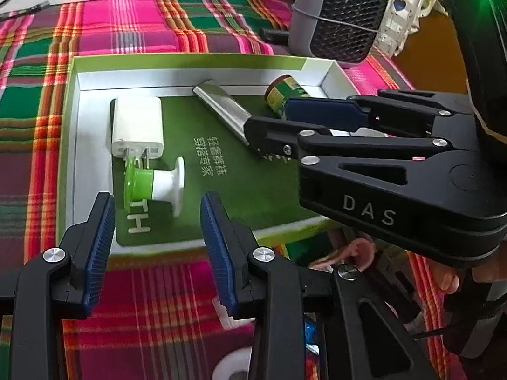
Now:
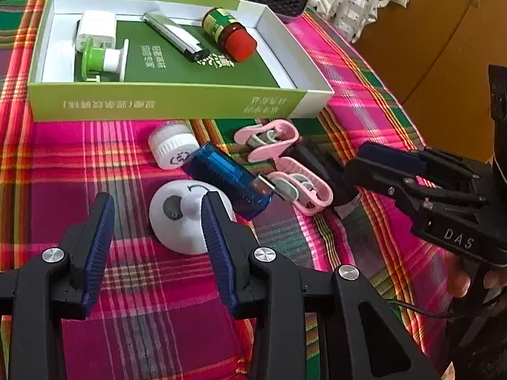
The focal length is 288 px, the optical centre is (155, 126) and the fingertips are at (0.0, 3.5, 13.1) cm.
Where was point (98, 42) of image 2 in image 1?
[142, 151]
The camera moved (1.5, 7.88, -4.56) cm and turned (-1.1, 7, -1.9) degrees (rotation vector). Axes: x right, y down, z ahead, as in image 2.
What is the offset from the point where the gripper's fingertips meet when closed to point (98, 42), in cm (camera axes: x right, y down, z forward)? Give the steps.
Same point in image 1: (142, 151)
Lens distortion: small
With the camera's turn undone = (142, 151) rotated by (1.1, -7, 1.9) degrees = (106, 145)
Shift in y = 145 − 42 = 103 px
Pixels from centre = 145 − 126 = 19 px
Depth = (focal length × move down − pixels from centre × move ahead) ÷ shift = (288 × 7.88 − 19 × (-4.56)) ÷ 103 = (2269.44 − (-86.64)) ÷ 103 = 2356.08 ÷ 103 = 22.9 cm
Right of the camera ≈ -4.7 cm
Down from the camera ≈ -7.0 cm
From the fingertips = (right, down, depth) − fingertips = (-4.7, -7.0, 22.9) − (0.0, 3.5, 13.1) = (-4.7, -10.5, 9.8) cm
Between the fingers? no
